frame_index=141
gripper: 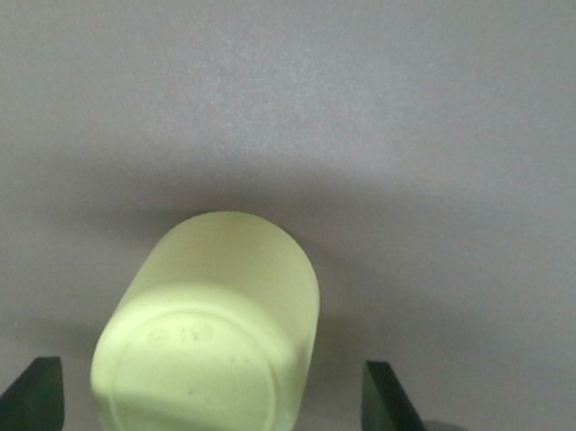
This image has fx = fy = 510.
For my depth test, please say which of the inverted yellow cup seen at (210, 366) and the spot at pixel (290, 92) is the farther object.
Measured from the camera, the farther of the inverted yellow cup seen at (210, 366) and the spot at pixel (290, 92) is the spot at pixel (290, 92).

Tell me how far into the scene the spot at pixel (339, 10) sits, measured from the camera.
The spot at pixel (339, 10) appears at a camera distance of 19.7 cm.

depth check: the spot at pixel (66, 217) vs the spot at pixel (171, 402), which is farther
Of the spot at pixel (66, 217) and the spot at pixel (171, 402), the one with the larger depth is the spot at pixel (66, 217).

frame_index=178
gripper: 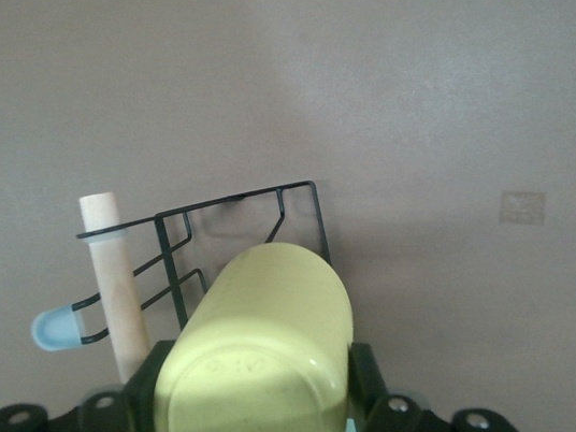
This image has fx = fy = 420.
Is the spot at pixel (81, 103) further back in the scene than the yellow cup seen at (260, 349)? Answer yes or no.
yes

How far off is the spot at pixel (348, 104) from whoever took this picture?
The camera is separated from the spot at pixel (348, 104) by 30.5 cm.

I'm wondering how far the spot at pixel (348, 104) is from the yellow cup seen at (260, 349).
The vector from the yellow cup seen at (260, 349) to the spot at pixel (348, 104) has a length of 22.7 cm.

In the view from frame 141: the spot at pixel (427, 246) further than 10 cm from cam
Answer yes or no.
yes

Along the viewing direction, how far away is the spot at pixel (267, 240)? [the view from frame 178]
Measured from the camera, the spot at pixel (267, 240) is 32.0 cm away.

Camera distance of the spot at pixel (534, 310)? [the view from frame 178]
The camera is separated from the spot at pixel (534, 310) by 29.7 cm.

